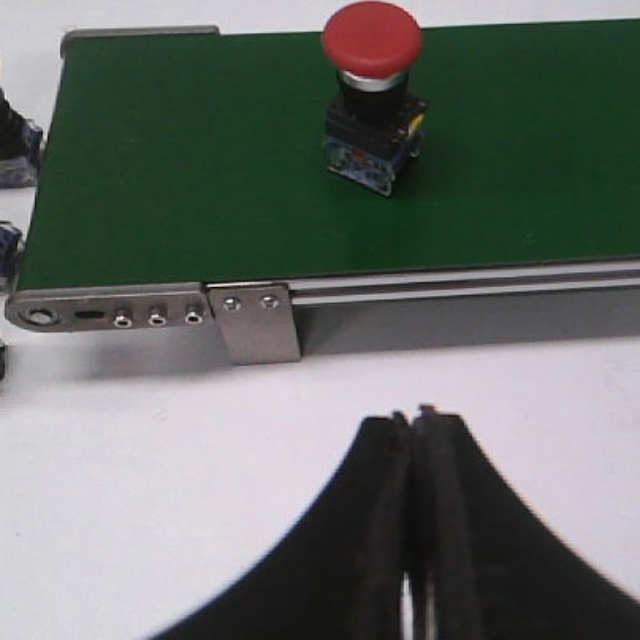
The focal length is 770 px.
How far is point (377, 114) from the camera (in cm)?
31.6
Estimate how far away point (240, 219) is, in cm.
33.9
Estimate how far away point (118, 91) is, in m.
0.377
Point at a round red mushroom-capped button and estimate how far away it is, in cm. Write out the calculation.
Location: (371, 37)
Edge pixels: (323, 40), (422, 40)
Apparent size = 422 - 323 = 99 px
Physical size ≈ 3.7 cm
Distance = focal length · physical size / apparent size = 770 · 3.7 / 99 = 28.8 cm
